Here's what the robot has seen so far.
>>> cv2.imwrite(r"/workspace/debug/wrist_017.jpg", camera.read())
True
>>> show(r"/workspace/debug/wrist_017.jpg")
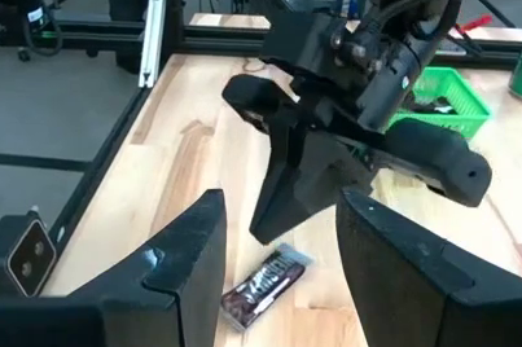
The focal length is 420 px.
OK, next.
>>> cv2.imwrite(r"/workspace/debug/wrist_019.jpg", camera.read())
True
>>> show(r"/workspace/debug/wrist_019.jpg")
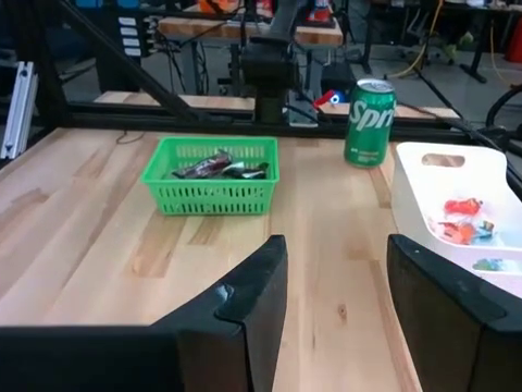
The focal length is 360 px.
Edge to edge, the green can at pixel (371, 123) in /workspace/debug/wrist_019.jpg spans 5.9 centimetres.
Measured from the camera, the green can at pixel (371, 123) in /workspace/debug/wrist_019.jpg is 50.0 centimetres away.
